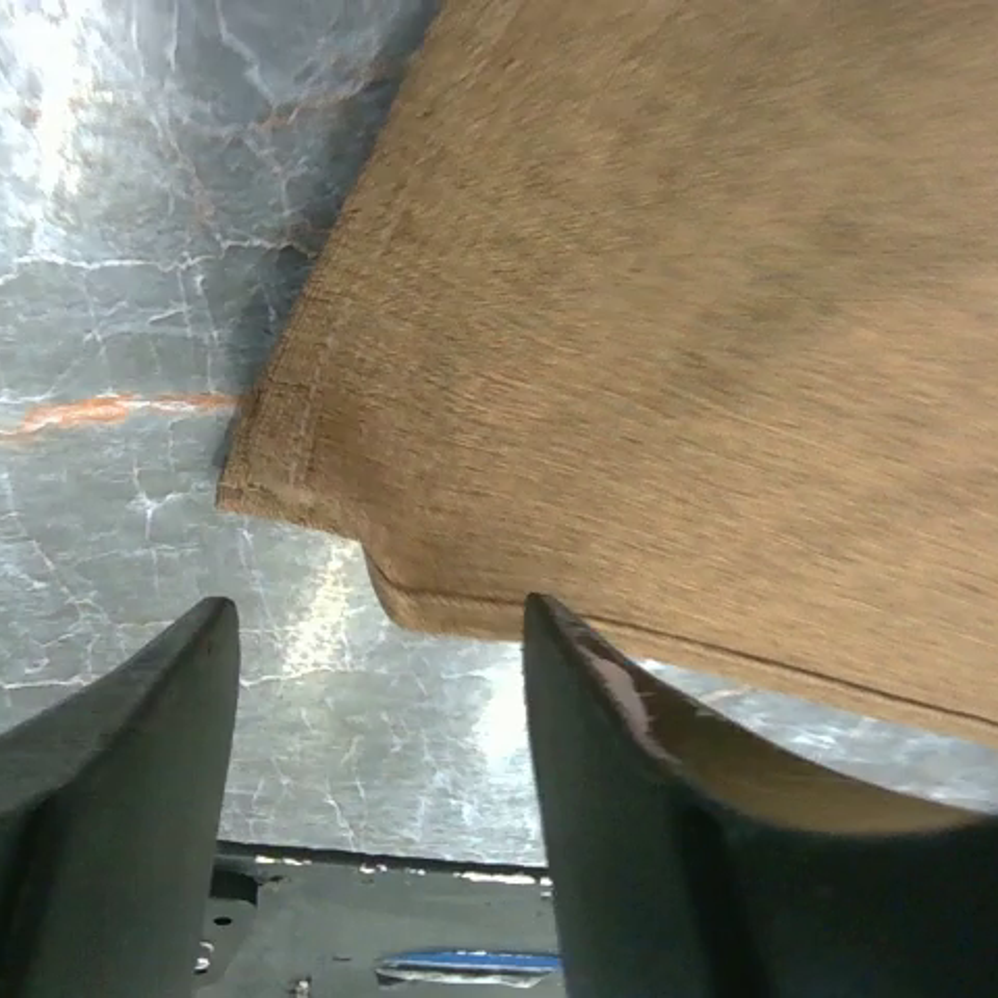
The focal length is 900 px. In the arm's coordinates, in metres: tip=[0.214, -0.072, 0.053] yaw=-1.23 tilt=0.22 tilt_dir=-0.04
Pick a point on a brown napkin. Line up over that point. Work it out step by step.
Brown napkin: at (762, 364)
Where the gripper would land: (360, 468)
Offset right in the image ~ 0.080 m
Offset up in the image ~ 0.018 m
Image right, in the arm's axes = (cos(yaw), sin(yaw)) = (cos(-1.23), sin(-1.23)) = (0.334, -0.942)
Image up, in the arm's axes = (-sin(yaw), cos(yaw)) = (0.942, 0.334)
Move = offset right * image right + offset up * image up = 0.080 * (0.334, -0.942) + 0.018 * (0.942, 0.334) = (0.044, -0.069) m
New position = tip + move = (0.214, -0.072) + (0.044, -0.069) = (0.258, -0.141) m
Length of the move = sqrt(0.044**2 + (-0.069)**2) = 0.082 m
Lined up to begin with (within 0.02 m)? 0.082 >= 0.02, so no
